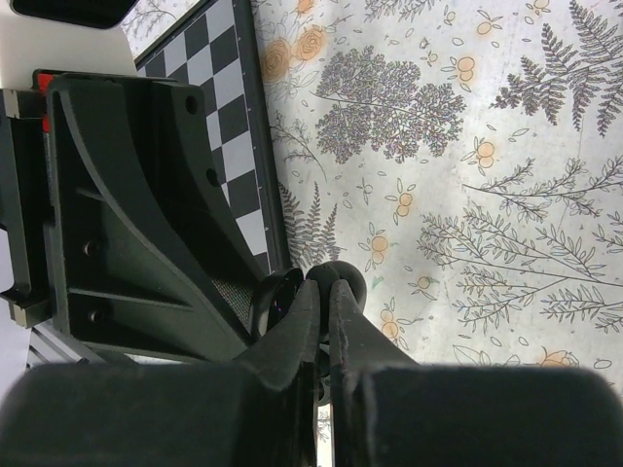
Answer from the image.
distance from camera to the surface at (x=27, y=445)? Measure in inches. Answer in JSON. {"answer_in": 1.2}
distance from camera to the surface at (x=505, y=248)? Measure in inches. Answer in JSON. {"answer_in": 9.8}
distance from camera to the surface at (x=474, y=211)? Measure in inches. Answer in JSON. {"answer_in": 10.3}
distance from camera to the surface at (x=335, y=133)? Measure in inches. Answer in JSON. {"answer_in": 13.1}
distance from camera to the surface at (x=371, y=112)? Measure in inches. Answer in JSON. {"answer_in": 12.4}
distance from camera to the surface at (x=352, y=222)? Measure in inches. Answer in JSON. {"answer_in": 12.5}
